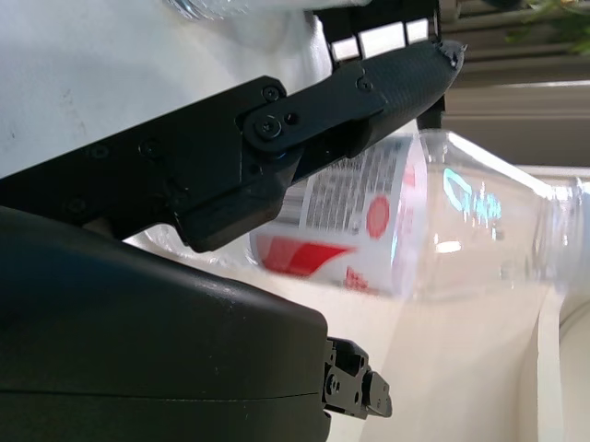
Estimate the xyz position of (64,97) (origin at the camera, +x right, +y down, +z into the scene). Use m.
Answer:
(-0.078, -0.041, 0.117)

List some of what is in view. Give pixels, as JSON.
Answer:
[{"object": "bottle", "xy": [434, 221]}]

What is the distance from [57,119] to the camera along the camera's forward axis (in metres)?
0.116

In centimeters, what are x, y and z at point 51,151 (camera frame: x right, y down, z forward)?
(-8.1, -2.3, 11.5)

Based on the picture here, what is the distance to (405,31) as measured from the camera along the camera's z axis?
24.8 centimetres

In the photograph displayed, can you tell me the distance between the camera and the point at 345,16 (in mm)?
241

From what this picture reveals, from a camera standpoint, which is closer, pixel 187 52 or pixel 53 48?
pixel 53 48

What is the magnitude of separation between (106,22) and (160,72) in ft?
0.084

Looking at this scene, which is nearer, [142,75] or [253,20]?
[142,75]

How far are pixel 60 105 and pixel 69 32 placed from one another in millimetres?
24

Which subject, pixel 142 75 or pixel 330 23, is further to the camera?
pixel 330 23

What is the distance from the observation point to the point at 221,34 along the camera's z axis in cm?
17.7

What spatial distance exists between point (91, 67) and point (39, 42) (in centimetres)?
1.6

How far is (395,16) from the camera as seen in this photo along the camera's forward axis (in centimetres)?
24.0

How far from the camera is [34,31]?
108 mm

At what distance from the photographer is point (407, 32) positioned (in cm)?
24.8

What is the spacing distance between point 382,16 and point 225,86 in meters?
0.130

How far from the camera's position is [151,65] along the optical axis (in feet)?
0.474
